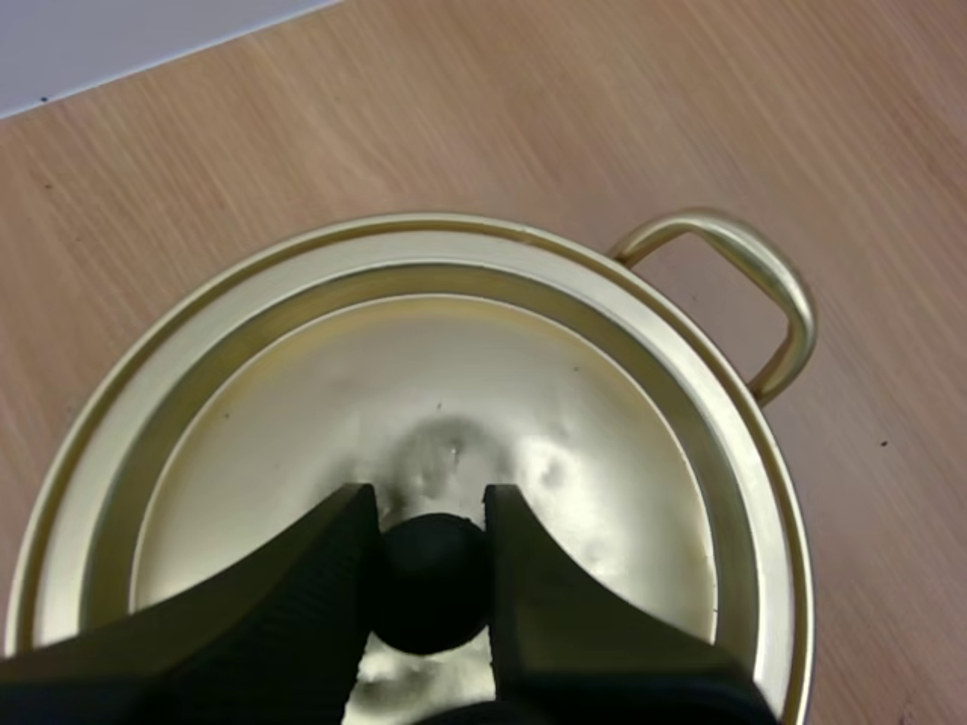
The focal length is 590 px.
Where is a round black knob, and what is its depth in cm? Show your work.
Position in the image: (428, 595)
Edge pixels: (429, 515), (429, 653)
Apparent size = 653 - 515 = 138 px
True size: about 2.5 cm
Depth = focal length * true size / apparent size = 590 * 2.5 / 138 = 10.7 cm
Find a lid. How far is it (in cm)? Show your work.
Position in the image: (428, 355)
Edge pixels: (77, 420), (789, 482)
Apparent size = sqrt((789 - 77)^2 + (482 - 420)^2) = 715 px
True size: about 16.3 cm
Depth = focal length * true size / apparent size = 590 * 16.3 / 715 = 13.5 cm
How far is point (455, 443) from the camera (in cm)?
14.1
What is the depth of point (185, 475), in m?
0.133
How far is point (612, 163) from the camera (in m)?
0.244
